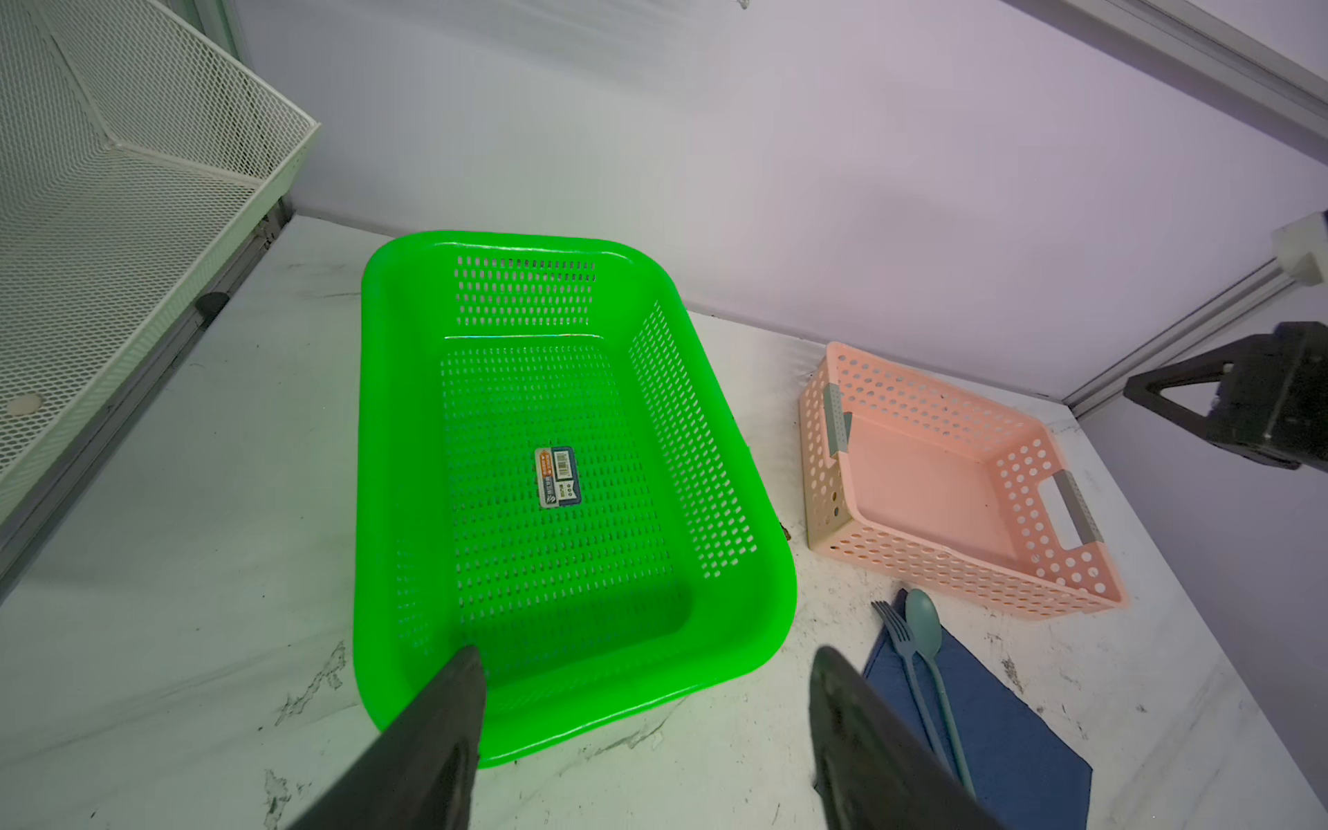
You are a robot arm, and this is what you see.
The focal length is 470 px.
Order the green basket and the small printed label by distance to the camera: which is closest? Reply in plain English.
It's the green basket.
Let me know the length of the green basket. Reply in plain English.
Roughly 37.6 cm.
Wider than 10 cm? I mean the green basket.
yes
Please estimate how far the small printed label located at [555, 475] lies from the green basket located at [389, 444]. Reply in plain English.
~14.7 cm
